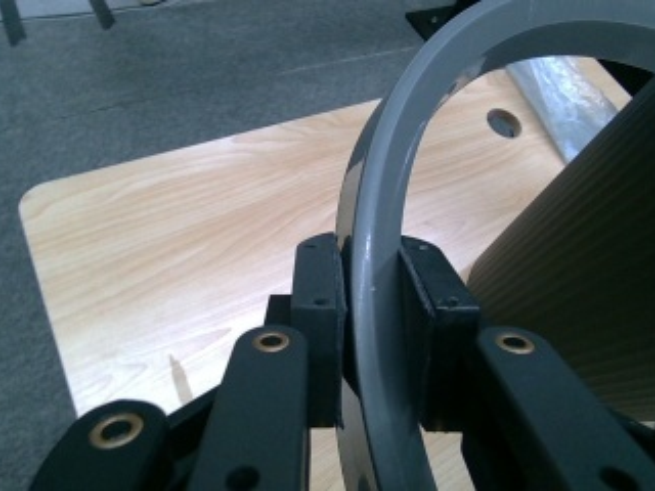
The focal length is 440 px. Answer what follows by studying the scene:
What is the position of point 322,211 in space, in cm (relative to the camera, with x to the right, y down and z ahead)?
(-0.5, -3.5, 45.4)

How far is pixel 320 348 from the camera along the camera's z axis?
0.076 metres

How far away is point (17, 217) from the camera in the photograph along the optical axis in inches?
41.19

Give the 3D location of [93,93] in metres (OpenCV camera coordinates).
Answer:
(-0.673, -0.438, 1.257)

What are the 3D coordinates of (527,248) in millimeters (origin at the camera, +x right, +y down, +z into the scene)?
(159, 2, 354)

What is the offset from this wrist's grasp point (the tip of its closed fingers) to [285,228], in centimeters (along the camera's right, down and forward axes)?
(-5.1, -2.3, 32.4)

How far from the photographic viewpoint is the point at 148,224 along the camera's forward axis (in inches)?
16.05

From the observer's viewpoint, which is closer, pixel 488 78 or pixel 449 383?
pixel 449 383

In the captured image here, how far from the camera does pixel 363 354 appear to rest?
0.273 ft

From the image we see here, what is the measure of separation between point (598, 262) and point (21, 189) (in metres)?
1.234

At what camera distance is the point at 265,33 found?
151.9 cm

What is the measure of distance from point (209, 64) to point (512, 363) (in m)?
1.516

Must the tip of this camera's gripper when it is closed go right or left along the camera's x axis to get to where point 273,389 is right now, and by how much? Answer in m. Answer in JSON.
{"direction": "left", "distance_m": 0.017}

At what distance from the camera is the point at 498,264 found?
1.305 ft

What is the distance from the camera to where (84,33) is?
1.351m

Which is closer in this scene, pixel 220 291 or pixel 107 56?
pixel 220 291

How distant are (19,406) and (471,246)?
3.035 ft

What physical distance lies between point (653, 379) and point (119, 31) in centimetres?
160.2

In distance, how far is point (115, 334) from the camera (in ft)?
1.173

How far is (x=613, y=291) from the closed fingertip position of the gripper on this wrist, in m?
0.226

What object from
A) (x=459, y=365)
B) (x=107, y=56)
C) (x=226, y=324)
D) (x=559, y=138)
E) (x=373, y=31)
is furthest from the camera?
(x=373, y=31)

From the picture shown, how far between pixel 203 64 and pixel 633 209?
139.7 centimetres

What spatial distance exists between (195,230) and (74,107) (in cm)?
106.2

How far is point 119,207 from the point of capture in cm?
40.8

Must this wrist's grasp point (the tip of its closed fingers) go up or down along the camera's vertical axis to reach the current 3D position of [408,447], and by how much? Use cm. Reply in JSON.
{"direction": "down", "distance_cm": 3.0}

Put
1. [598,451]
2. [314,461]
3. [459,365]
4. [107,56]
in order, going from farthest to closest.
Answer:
[107,56] > [314,461] > [459,365] > [598,451]

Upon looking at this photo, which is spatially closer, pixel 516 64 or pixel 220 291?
pixel 220 291
